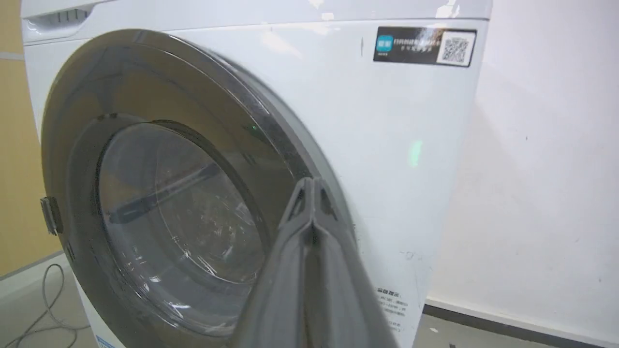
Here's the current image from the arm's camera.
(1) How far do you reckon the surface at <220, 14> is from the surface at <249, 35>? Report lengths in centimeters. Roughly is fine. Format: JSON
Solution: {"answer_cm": 4}
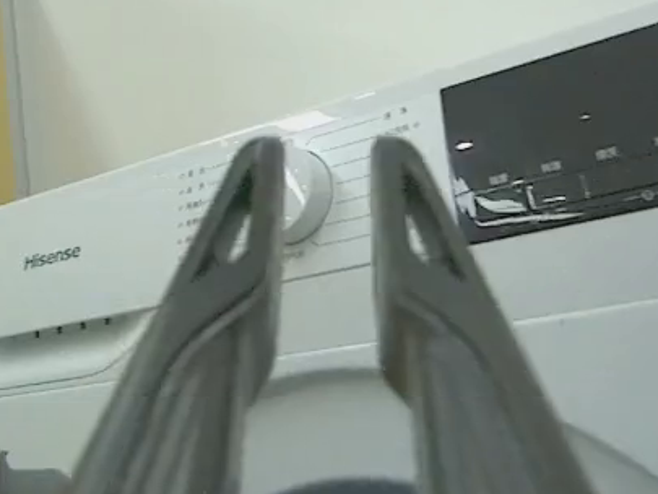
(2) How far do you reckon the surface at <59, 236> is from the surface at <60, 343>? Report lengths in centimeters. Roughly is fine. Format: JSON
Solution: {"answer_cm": 7}
